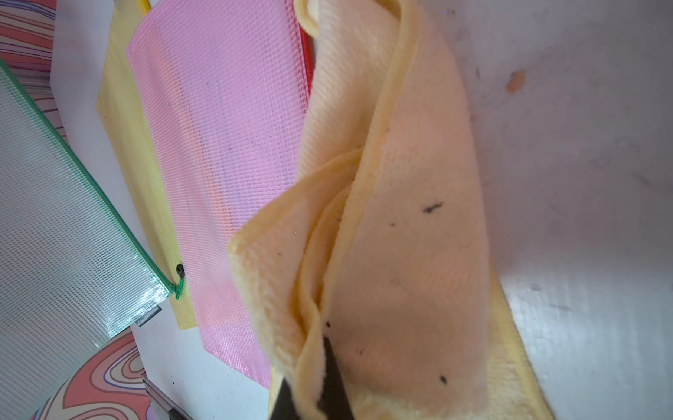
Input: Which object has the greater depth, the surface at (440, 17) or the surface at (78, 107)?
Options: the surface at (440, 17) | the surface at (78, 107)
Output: the surface at (78, 107)
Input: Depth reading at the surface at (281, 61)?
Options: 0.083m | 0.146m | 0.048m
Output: 0.146m
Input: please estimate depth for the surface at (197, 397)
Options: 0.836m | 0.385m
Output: 0.385m
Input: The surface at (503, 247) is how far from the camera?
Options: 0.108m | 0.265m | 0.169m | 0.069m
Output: 0.108m
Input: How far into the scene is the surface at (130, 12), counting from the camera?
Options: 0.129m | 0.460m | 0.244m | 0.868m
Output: 0.244m
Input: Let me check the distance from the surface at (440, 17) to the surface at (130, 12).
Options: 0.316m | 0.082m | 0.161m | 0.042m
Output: 0.316m
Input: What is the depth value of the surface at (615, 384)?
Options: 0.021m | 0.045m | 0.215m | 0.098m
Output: 0.098m
